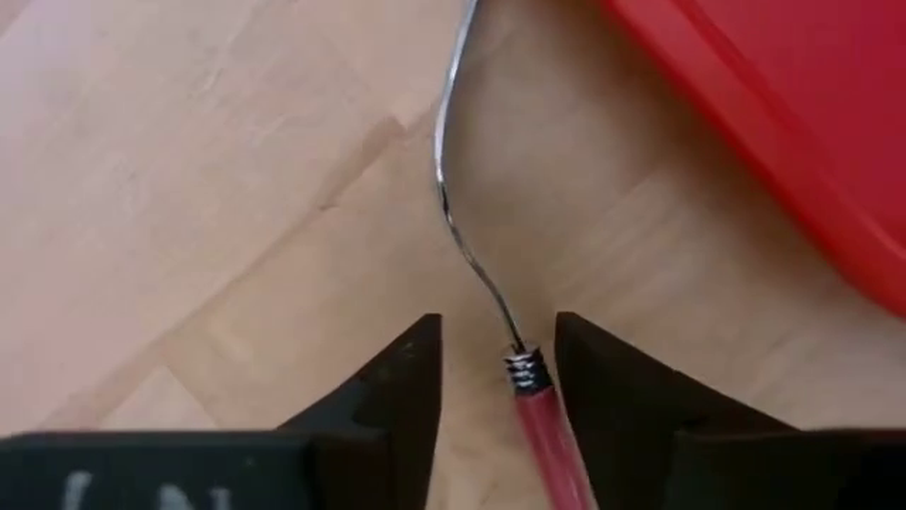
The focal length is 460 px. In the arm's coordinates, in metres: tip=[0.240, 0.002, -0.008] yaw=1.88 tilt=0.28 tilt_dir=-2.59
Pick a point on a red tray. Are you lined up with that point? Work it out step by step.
Red tray: at (787, 65)
Going straight down, the gripper lands at: (499, 337)
Gap right in the image ≈ 0.063 m
Gap up in the image ≈ 0.062 m
Image right, in the arm's axes = (cos(yaw), sin(yaw)) = (cos(1.88), sin(1.88)) = (-0.304, 0.953)
Image up, in the arm's axes = (-sin(yaw), cos(yaw)) = (-0.953, -0.304)
Move = gap right × image right + gap up × image up = 0.063 × (-0.304, 0.953) + 0.062 × (-0.953, -0.304) = (-0.078, 0.041) m
Goal = tip + move = (0.240, 0.002) + (-0.078, 0.041) = (0.162, 0.043) m
Length of the move = √((-0.078)² + 0.041²) = 0.088 m
Lined up (within 0.02 m)? 0.088 ≥ 0.02, so no
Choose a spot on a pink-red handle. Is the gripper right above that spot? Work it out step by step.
Pink-red handle: at (545, 427)
Going straight down, the gripper lands at: (499, 337)
Gap right in the image ≈ 0.011 m
Gap up in the image ≈ -0.020 m
Image right, in the arm's axes = (cos(yaw), sin(yaw)) = (cos(1.88), sin(1.88)) = (-0.304, 0.953)
Image up, in the arm's axes = (-sin(yaw), cos(yaw)) = (-0.953, -0.304)
Move = gap right × image right + gap up × image up = 0.011 × (-0.304, 0.953) + (-0.020) × (-0.953, -0.304) = (0.016, 0.017) m
Goal = tip + move = (0.240, 0.002) + (0.016, 0.017) = (0.256, 0.019) m
Length of the move = √(0.016² + 0.017²) = 0.023 m
Lined up (within 0.02 m)? 0.023 ≥ 0.02, so no
